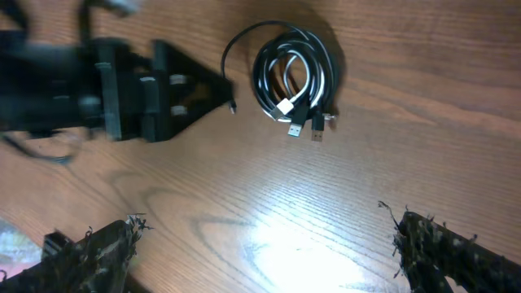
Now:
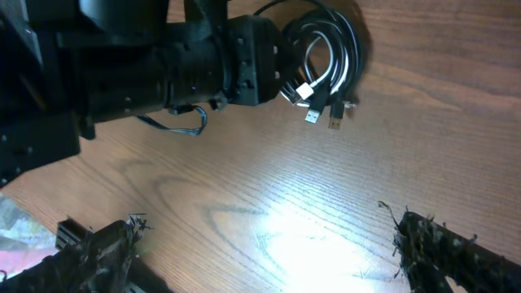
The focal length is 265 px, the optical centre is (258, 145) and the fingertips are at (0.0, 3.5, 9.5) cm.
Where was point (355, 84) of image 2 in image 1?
[333, 97]
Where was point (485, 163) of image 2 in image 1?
[459, 175]
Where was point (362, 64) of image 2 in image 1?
[338, 79]
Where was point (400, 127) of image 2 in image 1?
[380, 140]
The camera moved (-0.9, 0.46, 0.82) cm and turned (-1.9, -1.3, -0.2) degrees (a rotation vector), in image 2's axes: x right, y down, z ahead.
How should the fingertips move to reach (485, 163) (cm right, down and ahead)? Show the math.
In image 1: (459, 175)
Lens distortion: small
With the camera's turn undone = (459, 175) rotated by (1.9, 1.3, 0.2) degrees = (468, 167)
Disparity in x = 468 - 485 = -17 px
Pixels from centre = 468 - 258 = 210 px
Depth = (focal length * move right - pixels from centre * move ahead) / disparity = (265 * (-0.9) - 210 * 0.82) / (-17) = (-238.5 - 172.2) / (-17) = -410.7 / (-17) = 24.2 cm
Right of the camera: about 21.1 cm
Down from the camera: about 1.7 cm
From the fingertips = (right, down, depth) - fingertips = (21.1, 1.7, 24.2) - (0.0, 3.5, 9.5) = (21.1, -1.8, 14.7) cm
Between the fingers? no
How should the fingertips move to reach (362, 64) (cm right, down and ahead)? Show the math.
In image 1: (338, 79)
Lens distortion: small, but there's too little parallax to triangulate reliably
Depth: about 28.7 cm
Right of the camera = (x - centre x) * depth / focal length = (362 - 258) * 28.7 / 265 = 11.3 cm
Down from the camera = (y - centre y) * depth / focal length = (64 - 145) * 28.7 / 265 = -8.8 cm
From the fingertips = (right, down, depth) - fingertips = (11.3, -8.8, 28.7) - (0.0, 3.5, 9.5) = (11.3, -12.3, 19.2) cm
Between the fingers? no
